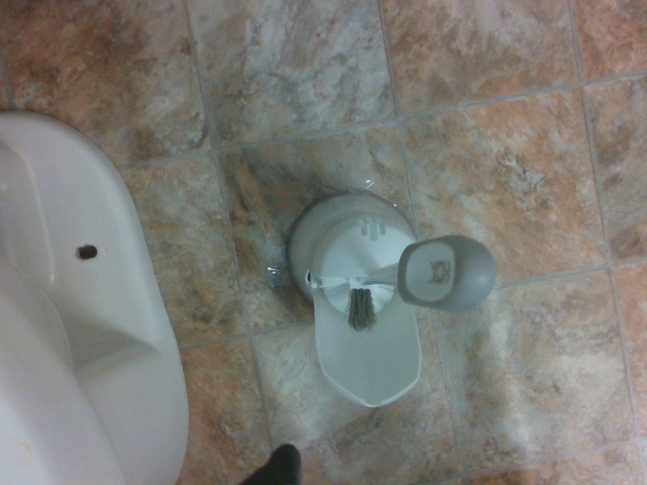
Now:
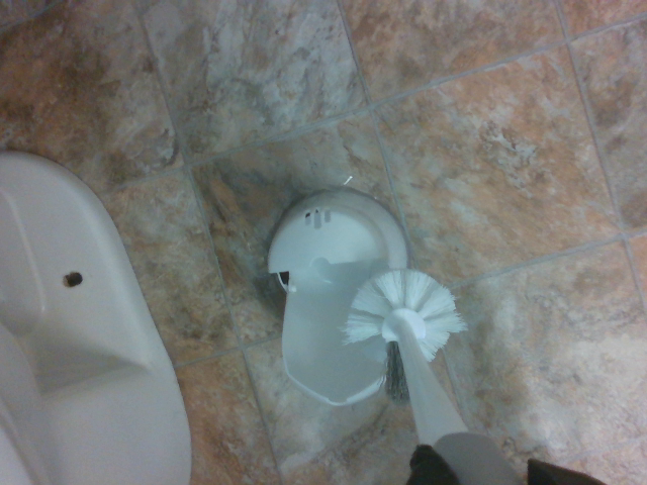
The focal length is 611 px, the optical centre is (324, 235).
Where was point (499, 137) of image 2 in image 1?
[513, 163]
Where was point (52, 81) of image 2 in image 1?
[83, 48]
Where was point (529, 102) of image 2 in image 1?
[542, 134]
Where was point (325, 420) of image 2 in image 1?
[322, 411]
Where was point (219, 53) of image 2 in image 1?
[260, 46]
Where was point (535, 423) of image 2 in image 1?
[516, 427]
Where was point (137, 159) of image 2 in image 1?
[165, 138]
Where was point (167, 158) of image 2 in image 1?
[195, 141]
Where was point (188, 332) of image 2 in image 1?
[198, 315]
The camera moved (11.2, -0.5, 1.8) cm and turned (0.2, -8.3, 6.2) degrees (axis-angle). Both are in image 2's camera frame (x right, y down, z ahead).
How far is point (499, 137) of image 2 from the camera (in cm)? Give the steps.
Same point in image 1: (513, 163)
Lens distortion: small
With the camera's turn undone = (513, 163) rotated by (-0.2, 8.3, -6.2) degrees = (605, 135)
Parallax in x = 605 - 499 = 106 px
Pixels from centre = 605 - 324 = 281 px
Depth = (focal length × move right - pixels from centre × move ahead) / parallax = (611 × 11.2 - 281 × 1.8) / 106 = (6843.2 - 505.8) / 106 = 6337.4 / 106 = 59.8 cm
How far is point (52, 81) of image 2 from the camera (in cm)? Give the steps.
Same point in image 1: (83, 48)
Lens distortion: small
With the camera's turn undone = (83, 48) rotated by (-0.2, 8.3, -6.2) degrees = (163, 80)
Parallax in x = 163 - 52 = 111 px
Pixels from centre = 163 - 324 = -161 px
Depth = (focal length × move right - pixels from centre × move ahead) / parallax = (611 × 11.2 - (-161) × 1.8) / 111 = (6843.2 - (-289.8)) / 111 = 7133 / 111 = 64.3 cm
